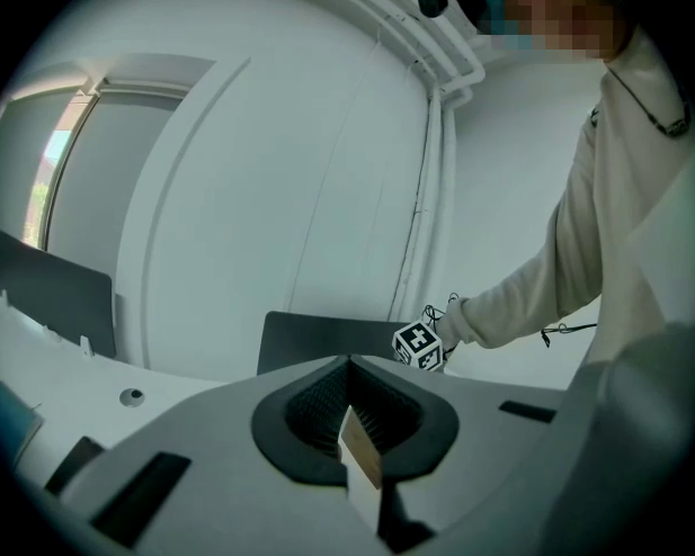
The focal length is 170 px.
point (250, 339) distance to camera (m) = 0.51
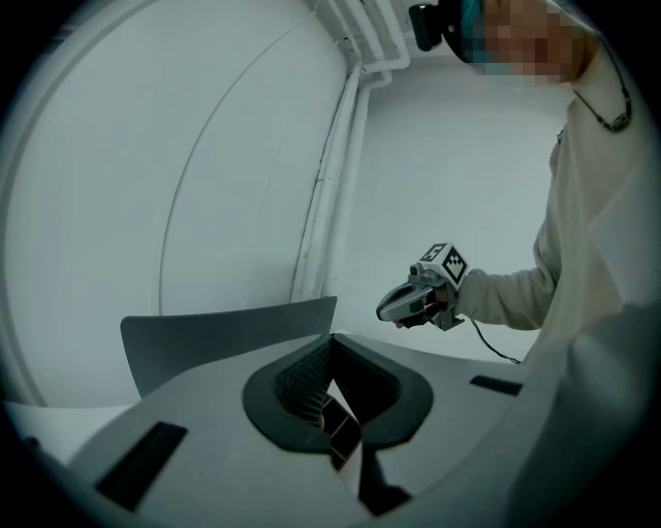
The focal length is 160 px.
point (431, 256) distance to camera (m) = 0.28
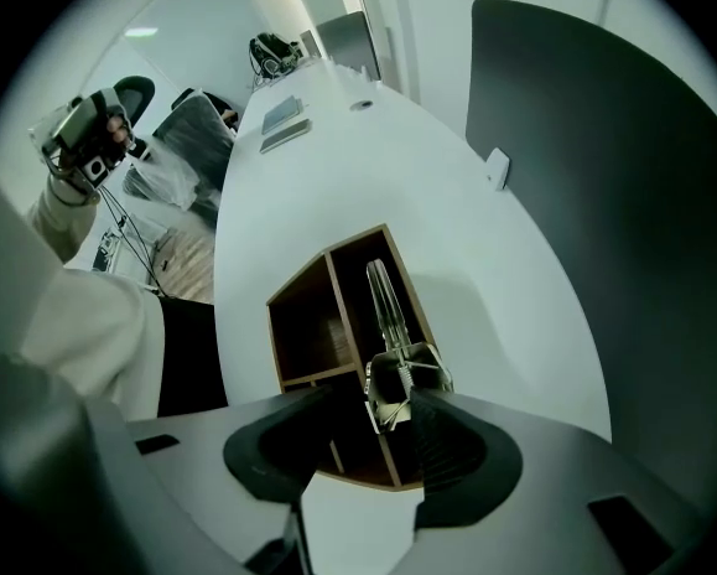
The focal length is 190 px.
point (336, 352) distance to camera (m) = 0.25
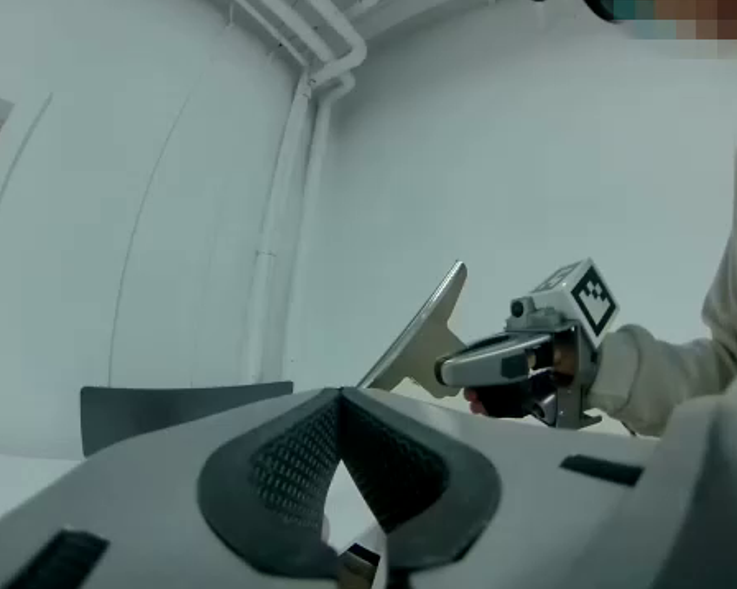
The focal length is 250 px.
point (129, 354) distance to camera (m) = 0.61
